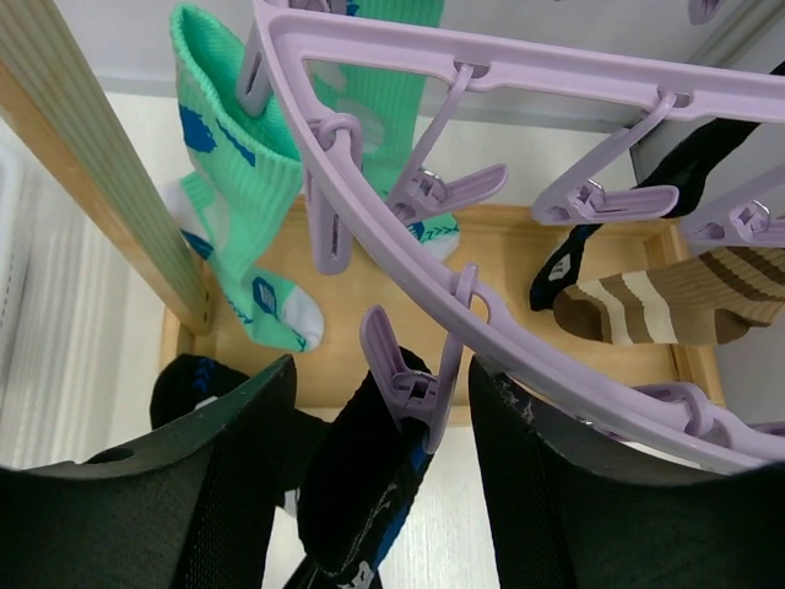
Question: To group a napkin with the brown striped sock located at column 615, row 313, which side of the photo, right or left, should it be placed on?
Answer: Right.

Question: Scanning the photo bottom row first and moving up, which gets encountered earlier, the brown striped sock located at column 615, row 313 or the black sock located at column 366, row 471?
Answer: The black sock.

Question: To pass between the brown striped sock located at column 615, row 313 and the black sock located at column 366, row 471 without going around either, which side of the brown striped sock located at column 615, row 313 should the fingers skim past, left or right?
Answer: Left.

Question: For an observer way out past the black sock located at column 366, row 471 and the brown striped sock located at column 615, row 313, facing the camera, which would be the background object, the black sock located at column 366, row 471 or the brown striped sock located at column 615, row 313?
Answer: The black sock.

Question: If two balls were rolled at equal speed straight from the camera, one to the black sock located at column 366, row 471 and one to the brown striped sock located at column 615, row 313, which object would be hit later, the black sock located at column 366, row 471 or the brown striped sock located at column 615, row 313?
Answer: The brown striped sock.

